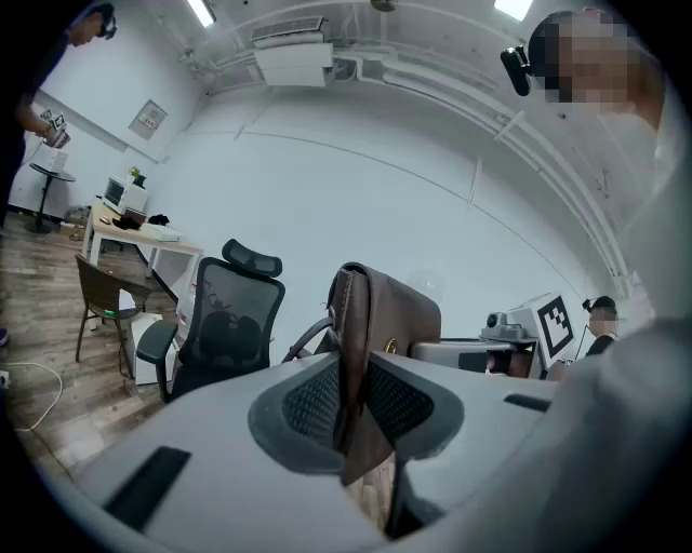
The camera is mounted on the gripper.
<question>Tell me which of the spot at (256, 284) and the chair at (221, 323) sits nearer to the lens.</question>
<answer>the chair at (221, 323)</answer>
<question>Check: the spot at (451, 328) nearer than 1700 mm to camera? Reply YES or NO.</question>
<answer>YES</answer>
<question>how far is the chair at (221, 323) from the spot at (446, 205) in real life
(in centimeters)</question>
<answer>173.1 cm</answer>
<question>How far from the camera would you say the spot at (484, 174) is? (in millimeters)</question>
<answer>1152 mm</answer>
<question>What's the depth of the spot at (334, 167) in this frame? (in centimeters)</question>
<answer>126.3 cm</answer>
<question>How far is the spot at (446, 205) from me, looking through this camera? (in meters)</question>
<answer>1.171 m</answer>
